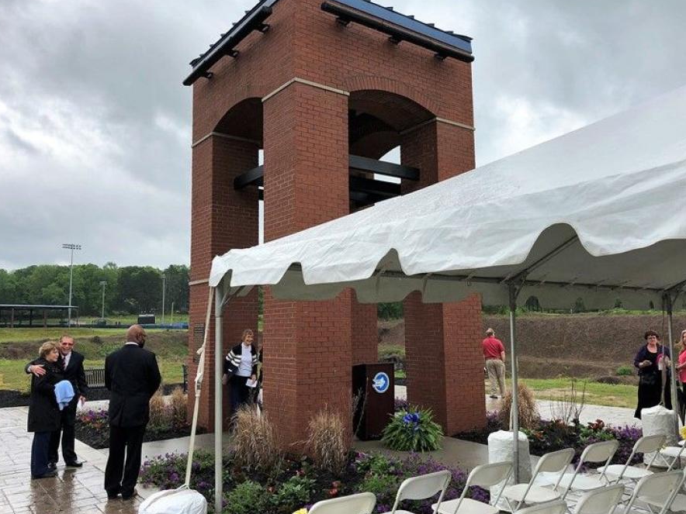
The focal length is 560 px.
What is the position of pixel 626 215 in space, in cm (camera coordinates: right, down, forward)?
(130, -19, 257)

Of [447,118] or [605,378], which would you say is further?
[605,378]

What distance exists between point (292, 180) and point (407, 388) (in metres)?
4.29

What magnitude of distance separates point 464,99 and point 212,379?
690cm

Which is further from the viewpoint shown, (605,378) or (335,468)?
(605,378)

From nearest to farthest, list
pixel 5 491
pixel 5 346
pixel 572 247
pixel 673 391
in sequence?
pixel 572 247, pixel 5 491, pixel 673 391, pixel 5 346

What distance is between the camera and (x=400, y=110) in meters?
10.0

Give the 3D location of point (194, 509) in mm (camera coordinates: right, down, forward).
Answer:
(-1132, 1927, 4283)

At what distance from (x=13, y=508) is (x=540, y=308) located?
647 centimetres

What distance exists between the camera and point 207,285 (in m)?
10.3

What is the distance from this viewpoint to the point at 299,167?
8230 millimetres

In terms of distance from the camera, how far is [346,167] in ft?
28.7

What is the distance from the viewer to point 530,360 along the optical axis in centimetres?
3683

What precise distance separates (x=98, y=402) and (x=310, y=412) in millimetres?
8904

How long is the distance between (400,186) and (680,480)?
8.06 metres

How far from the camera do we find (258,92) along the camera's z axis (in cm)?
927

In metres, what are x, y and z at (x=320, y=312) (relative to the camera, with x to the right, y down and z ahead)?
(-0.33, 0.80, 8.03)

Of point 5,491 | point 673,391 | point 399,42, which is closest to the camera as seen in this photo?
point 5,491

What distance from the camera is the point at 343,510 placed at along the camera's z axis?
11.4 feet

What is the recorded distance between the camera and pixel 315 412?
779cm

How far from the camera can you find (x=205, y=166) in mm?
10806

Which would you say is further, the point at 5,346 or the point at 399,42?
the point at 5,346

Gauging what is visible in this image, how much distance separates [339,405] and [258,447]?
147 centimetres
